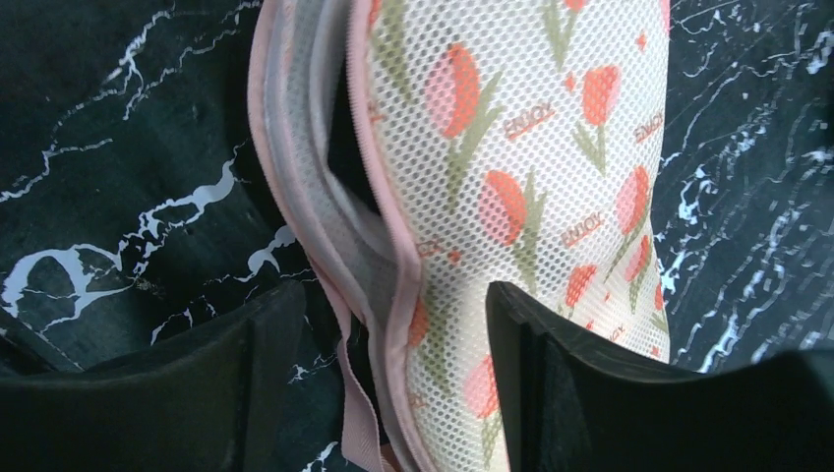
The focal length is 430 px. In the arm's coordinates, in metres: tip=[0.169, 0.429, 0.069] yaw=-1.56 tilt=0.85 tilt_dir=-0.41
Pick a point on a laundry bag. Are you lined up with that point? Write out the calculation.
Laundry bag: at (531, 147)
Where the gripper would land, going straight down: (373, 278)
Gap right in the picture ≈ 0.051 m
Gap up in the picture ≈ 0.050 m
Picture right, in the arm's axes = (cos(yaw), sin(yaw)) = (cos(-1.56), sin(-1.56)) = (0.011, -1.000)
Picture up, in the arm's axes = (-sin(yaw), cos(yaw)) = (1.000, 0.011)
Move = gap right · picture right + gap up · picture up = 0.051 · (0.011, -1.000) + 0.050 · (1.000, 0.011) = (0.051, -0.050) m
Goal = tip + move = (0.169, 0.429) + (0.051, -0.050) = (0.220, 0.379) m
Length of the move = √(0.051² + (-0.050)²) = 0.071 m
Lined up (within 0.02 m)? 0.071 ≥ 0.02, so no
